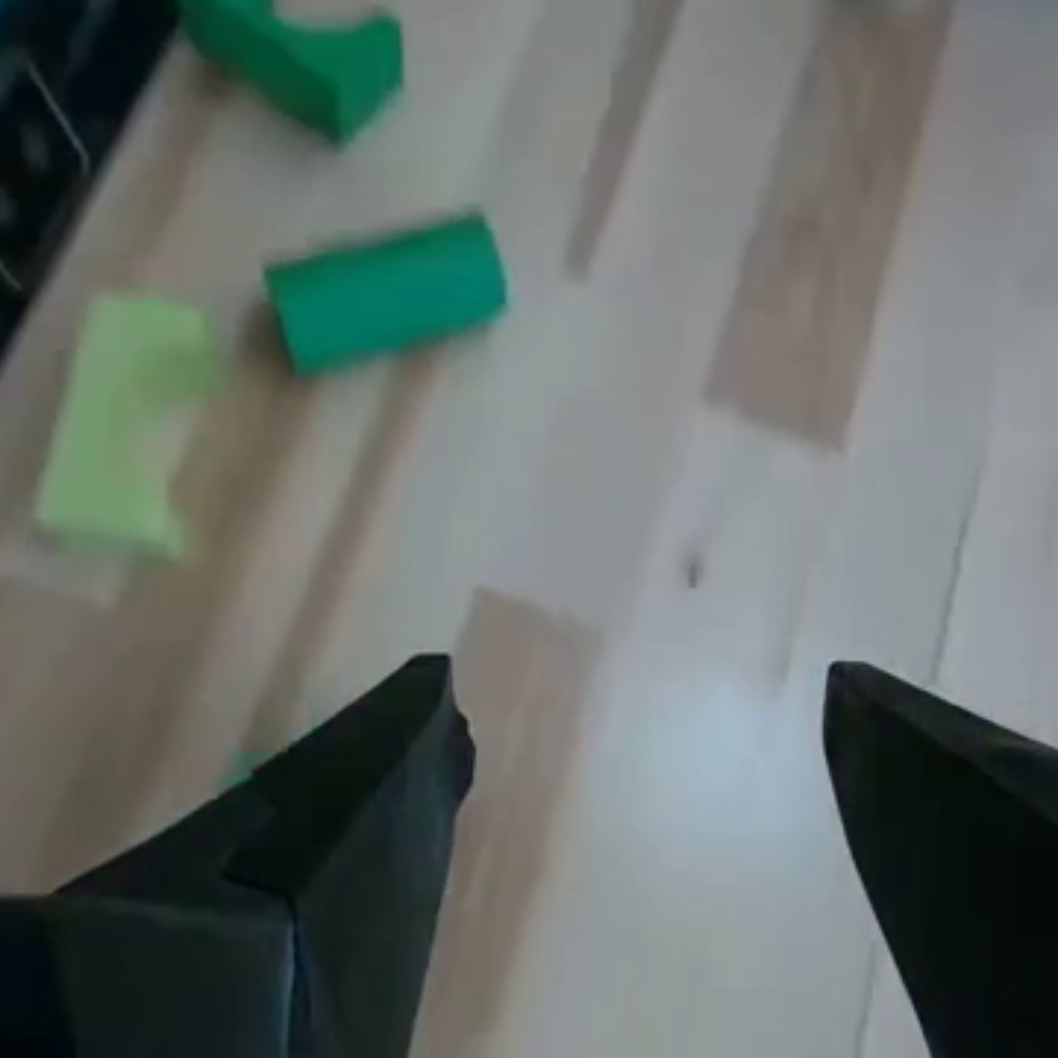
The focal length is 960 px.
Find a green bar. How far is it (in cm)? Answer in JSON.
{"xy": [380, 295], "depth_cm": 24.9}
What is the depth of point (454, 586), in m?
0.259
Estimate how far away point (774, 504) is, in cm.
27.9
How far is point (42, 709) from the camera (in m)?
0.236
